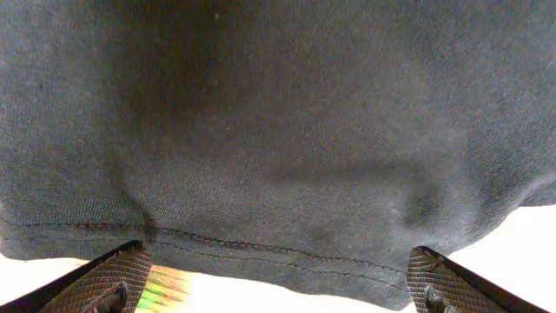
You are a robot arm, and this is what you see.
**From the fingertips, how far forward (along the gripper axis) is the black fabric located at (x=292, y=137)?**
Roughly 1.2 centimetres

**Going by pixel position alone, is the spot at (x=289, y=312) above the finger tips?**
No

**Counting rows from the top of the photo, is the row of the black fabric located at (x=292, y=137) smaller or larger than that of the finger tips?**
Smaller

